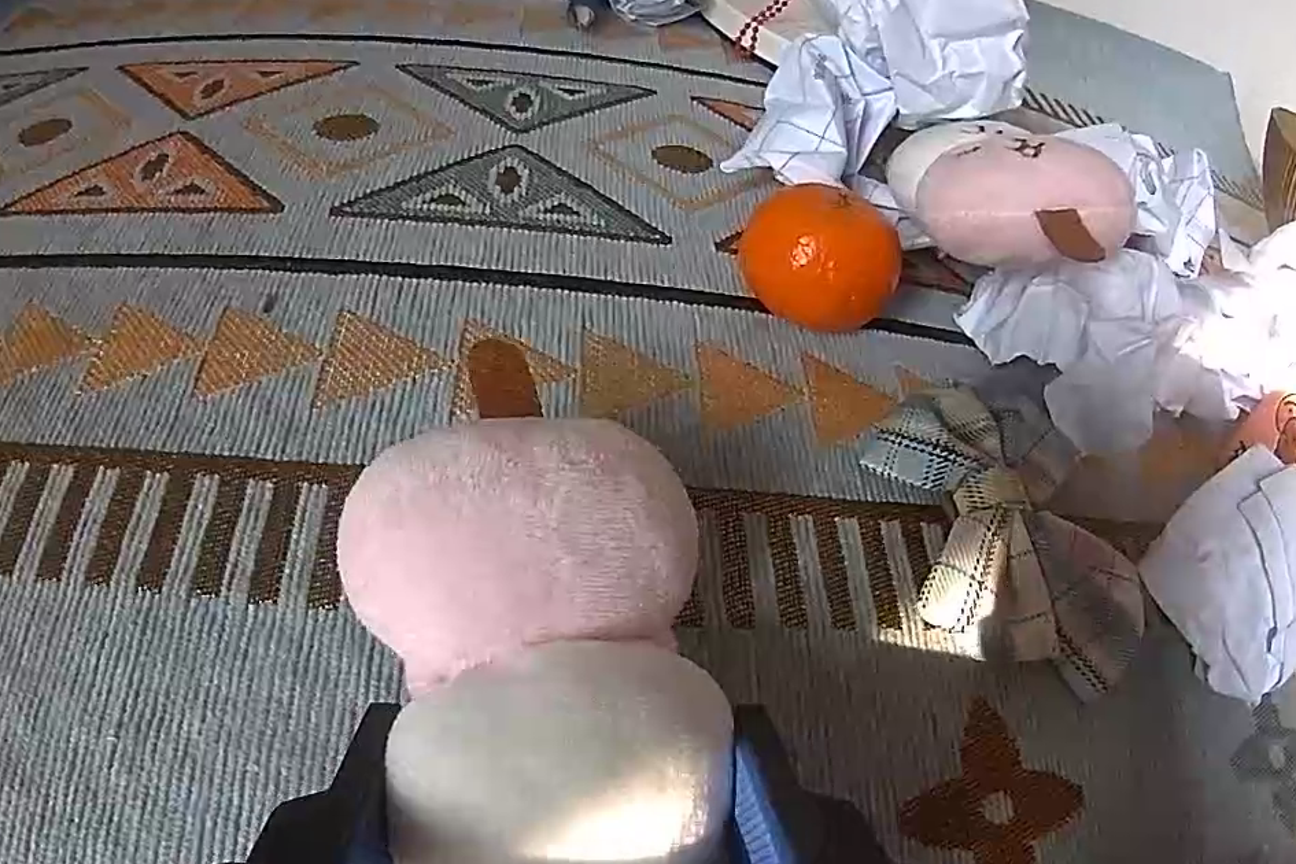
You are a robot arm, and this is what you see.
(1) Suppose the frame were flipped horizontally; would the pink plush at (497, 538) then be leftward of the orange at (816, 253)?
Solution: no
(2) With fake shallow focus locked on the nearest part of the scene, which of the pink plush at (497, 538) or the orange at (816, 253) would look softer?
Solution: the orange
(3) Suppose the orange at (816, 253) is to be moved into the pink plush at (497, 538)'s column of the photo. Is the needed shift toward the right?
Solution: no
